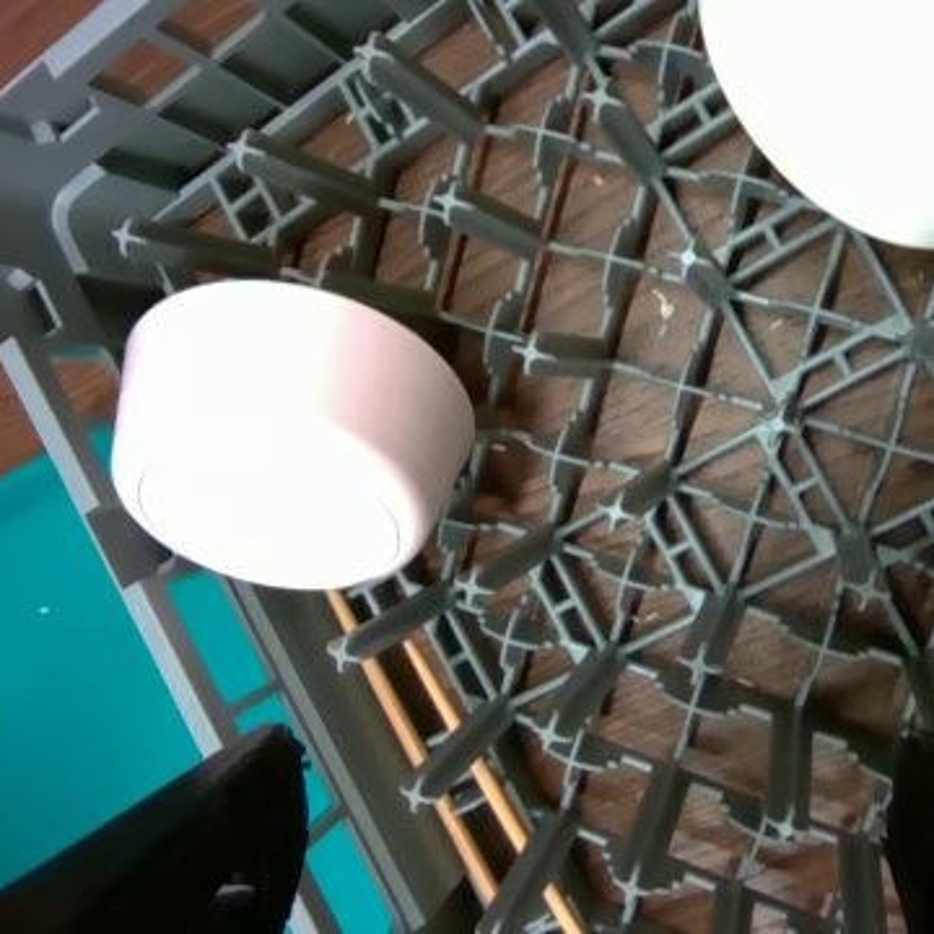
- My fingers vs the white bowl at (x=291, y=426): how far apart, left to right (centimeters)?
- Left 8.7 centimeters.
- In which direction and by how much should the end effector translate sideways to align with the grey lattice dish rack at (x=813, y=494) (centimeters)?
- Right 7.9 centimeters.
- How far should I advance the hand so its fingertips are level with the grey lattice dish rack at (x=813, y=494) (centimeters)?
- 20.7 centimeters.
